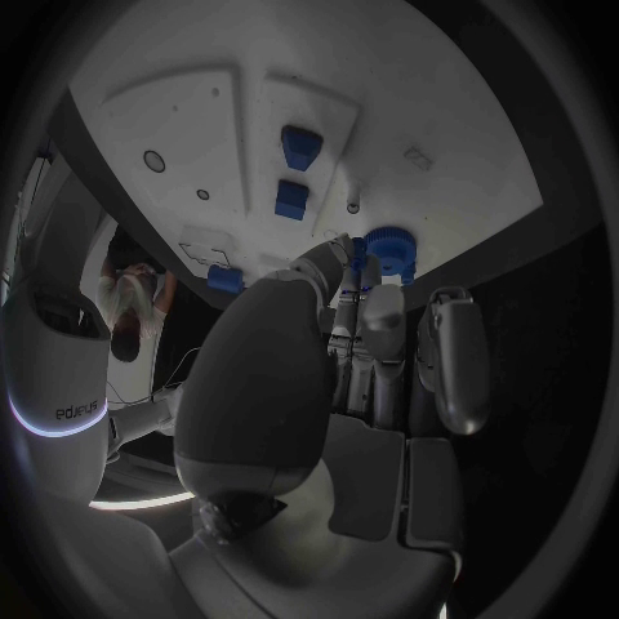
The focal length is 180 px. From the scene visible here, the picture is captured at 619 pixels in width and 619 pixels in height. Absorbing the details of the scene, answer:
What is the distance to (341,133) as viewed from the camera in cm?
7.8

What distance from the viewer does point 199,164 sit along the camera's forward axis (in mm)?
97

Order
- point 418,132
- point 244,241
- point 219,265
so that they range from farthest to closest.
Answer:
point 219,265 → point 244,241 → point 418,132

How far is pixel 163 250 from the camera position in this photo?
0.256 metres

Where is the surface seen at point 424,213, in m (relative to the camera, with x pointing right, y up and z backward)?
(0.094, 0.065, -0.120)

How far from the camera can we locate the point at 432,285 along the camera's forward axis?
0.231 meters

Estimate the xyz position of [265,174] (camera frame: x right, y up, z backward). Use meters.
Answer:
(-0.034, 0.077, -0.108)

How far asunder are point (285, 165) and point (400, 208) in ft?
0.307

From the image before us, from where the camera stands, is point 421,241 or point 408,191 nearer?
point 408,191

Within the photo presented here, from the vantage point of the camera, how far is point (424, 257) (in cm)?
17.2

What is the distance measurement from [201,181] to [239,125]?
0.185 feet

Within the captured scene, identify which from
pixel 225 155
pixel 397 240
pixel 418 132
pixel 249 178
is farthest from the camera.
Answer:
pixel 397 240

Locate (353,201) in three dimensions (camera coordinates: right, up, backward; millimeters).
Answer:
(29, 62, -114)

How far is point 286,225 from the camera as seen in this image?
6.14 inches

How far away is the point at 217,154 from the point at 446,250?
8.67 inches

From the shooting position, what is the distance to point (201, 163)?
0.315 ft

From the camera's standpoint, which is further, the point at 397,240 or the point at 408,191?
the point at 397,240

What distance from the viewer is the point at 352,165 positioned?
10.2 cm

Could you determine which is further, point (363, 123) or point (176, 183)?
point (176, 183)

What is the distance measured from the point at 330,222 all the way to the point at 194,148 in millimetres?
125

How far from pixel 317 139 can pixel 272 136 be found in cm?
2.7

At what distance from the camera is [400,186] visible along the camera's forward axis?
10.7 cm

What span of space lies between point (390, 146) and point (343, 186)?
0.043m
